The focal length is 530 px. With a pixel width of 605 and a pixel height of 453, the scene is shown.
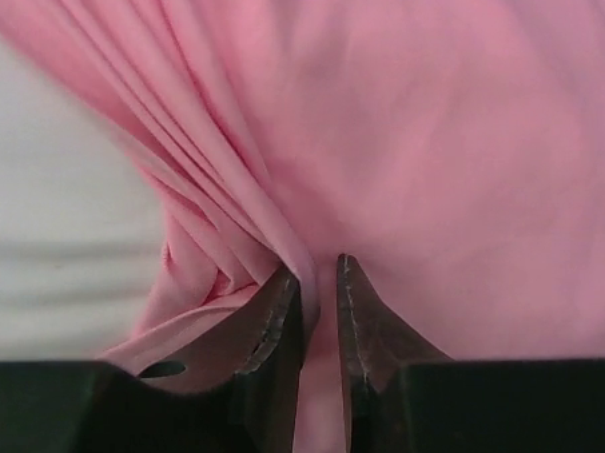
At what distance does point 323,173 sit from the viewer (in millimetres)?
173

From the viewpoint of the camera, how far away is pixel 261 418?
7.5cm

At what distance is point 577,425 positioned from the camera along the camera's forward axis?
3.1 centimetres

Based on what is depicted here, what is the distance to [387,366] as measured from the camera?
0.07 m

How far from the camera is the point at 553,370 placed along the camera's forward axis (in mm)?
33

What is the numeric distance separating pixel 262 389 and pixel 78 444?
1.76 inches

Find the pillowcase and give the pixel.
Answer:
(472, 106)

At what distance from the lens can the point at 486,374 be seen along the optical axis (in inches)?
1.32

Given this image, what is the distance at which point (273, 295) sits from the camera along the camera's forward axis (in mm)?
115

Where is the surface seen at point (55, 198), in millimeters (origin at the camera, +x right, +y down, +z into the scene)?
(-81, -9, 179)

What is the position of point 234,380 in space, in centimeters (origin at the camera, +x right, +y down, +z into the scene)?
(-0.9, 1.9, 6.8)

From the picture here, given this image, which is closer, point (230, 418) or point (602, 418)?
point (602, 418)

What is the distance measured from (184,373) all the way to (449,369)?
49 mm

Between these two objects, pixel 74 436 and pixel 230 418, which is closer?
pixel 74 436

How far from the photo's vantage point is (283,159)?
0.17m
